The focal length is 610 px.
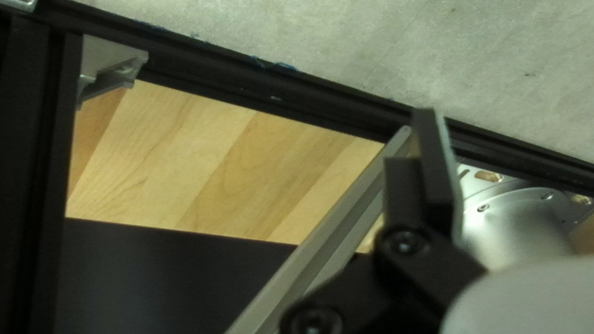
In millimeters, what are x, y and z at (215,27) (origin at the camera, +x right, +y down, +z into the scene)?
(-40, -69, 298)

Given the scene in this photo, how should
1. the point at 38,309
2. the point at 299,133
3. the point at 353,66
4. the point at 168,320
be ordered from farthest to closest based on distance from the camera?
the point at 168,320 → the point at 299,133 → the point at 353,66 → the point at 38,309

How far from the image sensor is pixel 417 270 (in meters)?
0.099

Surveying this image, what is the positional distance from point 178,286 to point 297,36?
309 millimetres

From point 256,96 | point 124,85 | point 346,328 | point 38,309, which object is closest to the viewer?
point 346,328

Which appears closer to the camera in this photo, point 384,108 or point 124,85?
point 124,85

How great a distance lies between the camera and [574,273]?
76mm

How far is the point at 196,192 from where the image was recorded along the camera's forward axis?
408 mm

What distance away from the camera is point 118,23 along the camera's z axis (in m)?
0.279

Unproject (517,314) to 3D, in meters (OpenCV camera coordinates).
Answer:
(0.027, 0.018, 0.073)

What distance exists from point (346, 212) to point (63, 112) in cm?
13.1

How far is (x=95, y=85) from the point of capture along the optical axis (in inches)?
10.62

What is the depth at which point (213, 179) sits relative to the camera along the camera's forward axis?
400mm

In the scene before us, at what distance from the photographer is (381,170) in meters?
0.314

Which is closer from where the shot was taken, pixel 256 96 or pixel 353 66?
pixel 256 96

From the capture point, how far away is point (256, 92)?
314 millimetres

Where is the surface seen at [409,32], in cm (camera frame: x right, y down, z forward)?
(6.3, -7.4, 32.6)

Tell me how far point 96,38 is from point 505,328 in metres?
0.238

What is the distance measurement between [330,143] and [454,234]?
288 millimetres

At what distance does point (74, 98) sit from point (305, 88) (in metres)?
0.121

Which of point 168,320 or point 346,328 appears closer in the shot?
point 346,328

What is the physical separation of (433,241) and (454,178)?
0.056 feet

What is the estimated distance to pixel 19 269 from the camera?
186 millimetres
